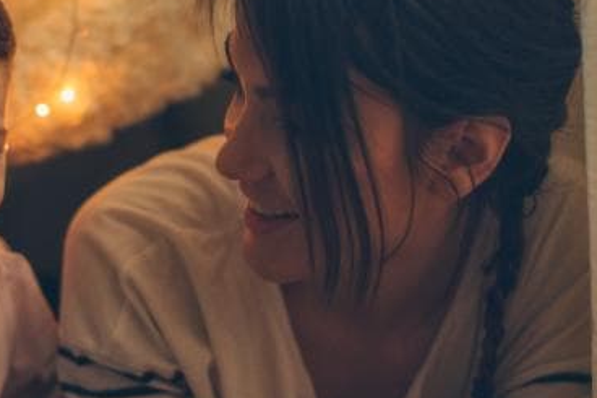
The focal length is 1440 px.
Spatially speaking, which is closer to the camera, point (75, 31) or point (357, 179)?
point (357, 179)

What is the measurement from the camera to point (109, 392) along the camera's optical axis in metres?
1.15

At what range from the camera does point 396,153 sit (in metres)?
1.04

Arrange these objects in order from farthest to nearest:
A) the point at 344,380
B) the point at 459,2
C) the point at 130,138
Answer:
the point at 130,138, the point at 344,380, the point at 459,2

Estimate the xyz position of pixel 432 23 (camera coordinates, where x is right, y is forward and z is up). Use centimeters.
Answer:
(9, 100, 12)

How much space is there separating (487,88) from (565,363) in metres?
0.25

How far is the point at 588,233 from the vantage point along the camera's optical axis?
1.17m

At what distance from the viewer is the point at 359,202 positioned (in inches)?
40.6

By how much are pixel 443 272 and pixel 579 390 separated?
0.48 ft

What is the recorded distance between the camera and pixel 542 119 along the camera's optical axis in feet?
3.57

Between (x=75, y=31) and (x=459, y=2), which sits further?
(x=75, y=31)

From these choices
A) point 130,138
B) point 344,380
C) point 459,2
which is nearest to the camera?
point 459,2

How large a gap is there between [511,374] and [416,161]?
0.23 metres

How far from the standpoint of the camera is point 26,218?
1469 millimetres

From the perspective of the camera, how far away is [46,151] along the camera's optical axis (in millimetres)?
1334

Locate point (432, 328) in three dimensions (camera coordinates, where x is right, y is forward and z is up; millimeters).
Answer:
(110, 1190, -107)

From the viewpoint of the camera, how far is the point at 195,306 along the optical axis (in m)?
1.16

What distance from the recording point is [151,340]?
45.1 inches

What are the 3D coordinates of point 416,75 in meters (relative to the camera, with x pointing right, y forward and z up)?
(0.08, 1.01, 0.09)

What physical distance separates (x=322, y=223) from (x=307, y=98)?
0.31ft

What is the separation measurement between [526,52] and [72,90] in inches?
17.8

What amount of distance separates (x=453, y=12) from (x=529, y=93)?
0.10 metres

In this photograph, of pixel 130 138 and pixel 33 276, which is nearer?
pixel 33 276
